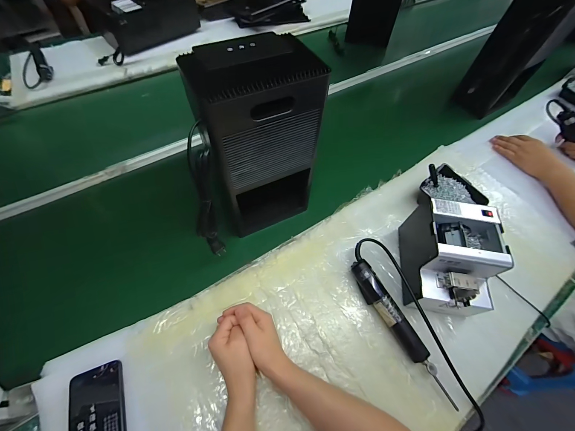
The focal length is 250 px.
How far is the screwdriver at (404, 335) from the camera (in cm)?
47.0
